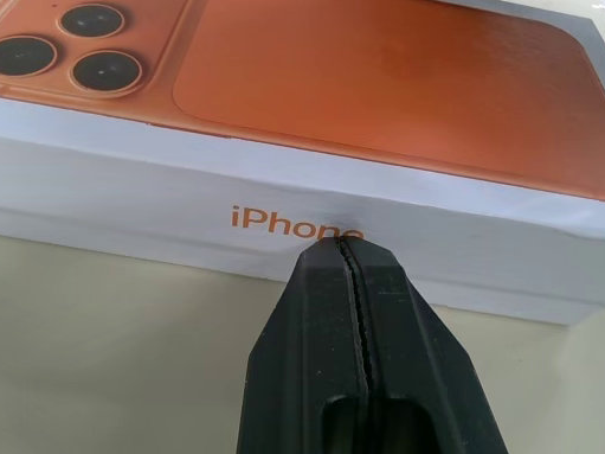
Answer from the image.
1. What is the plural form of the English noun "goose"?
Geese
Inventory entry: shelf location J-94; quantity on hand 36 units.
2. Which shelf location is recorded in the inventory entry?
The recorded shelf location is J-94.
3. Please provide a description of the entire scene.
A white box with orange "iPhone" lettering on its side lies on a plain, pale surface. Its top shows a picture of the back of an orange phone with three camera lenses. A black gripper extends from the bottom of the view towards the side of the box.
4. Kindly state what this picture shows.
The picture shows a black gripper positioned in front of a white iPhone box with an orange phone pictured on its top.
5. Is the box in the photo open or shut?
The box is shut.
6. Checking: how far is the white box at (95, 191) from my camera right now in centimeters? Round it. Digits only.
10
